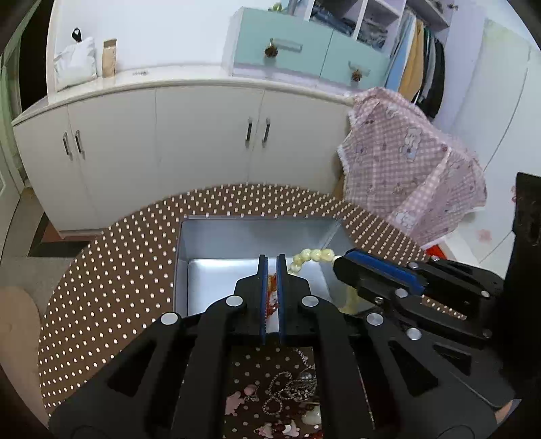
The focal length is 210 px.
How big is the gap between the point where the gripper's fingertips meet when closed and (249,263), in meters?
0.079

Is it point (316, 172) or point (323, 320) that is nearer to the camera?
point (323, 320)

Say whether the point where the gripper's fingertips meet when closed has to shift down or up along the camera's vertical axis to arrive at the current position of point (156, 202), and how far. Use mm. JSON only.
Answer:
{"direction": "up", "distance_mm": 43}

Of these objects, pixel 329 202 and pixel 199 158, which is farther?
pixel 199 158

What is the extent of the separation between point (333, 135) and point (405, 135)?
319mm

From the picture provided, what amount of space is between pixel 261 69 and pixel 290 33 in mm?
184

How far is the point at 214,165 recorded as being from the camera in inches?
31.08

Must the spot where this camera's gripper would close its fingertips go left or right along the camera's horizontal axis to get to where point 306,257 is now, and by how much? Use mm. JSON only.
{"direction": "right", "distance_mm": 27}

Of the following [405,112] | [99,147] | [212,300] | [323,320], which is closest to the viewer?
[323,320]

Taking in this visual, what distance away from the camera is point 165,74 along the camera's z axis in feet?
1.901

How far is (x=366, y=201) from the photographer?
82.1 centimetres

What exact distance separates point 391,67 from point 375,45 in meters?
0.134

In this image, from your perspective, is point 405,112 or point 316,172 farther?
point 316,172

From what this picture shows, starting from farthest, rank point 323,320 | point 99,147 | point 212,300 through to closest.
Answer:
point 99,147, point 212,300, point 323,320

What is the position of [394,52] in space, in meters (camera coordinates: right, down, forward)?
(0.588, -0.751, 0.661)

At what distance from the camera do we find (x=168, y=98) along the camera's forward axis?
1.803ft

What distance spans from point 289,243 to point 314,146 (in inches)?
29.51

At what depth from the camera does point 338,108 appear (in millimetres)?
757

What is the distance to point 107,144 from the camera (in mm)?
558

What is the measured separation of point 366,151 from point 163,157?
0.822m

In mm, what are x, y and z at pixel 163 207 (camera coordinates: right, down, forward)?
(-133, -2, 233)

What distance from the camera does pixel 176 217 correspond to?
228mm

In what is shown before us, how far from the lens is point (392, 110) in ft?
2.159

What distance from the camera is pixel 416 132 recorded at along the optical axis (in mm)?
577

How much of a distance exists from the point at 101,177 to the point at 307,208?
82.1 cm

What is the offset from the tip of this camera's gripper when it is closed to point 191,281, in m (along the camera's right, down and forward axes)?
(-0.074, 0.033, 0.045)

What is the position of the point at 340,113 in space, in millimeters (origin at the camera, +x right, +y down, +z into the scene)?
(284, -395, 777)
